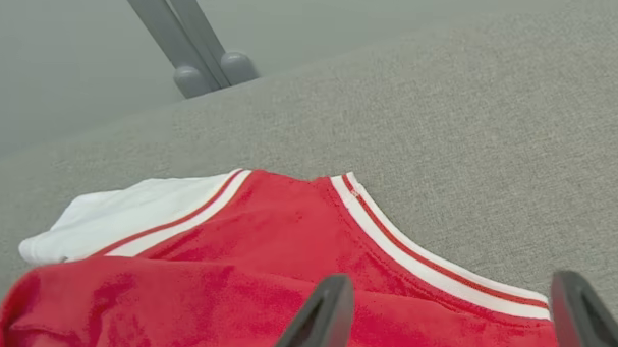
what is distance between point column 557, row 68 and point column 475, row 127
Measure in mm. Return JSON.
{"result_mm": 85}
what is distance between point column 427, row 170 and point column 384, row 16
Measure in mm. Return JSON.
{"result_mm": 451}
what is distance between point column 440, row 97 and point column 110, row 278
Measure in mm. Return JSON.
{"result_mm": 242}
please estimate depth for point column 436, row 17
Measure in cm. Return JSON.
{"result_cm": 71.6}
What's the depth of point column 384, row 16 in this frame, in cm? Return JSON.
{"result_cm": 71.9}
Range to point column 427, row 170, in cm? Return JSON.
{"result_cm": 32.2}
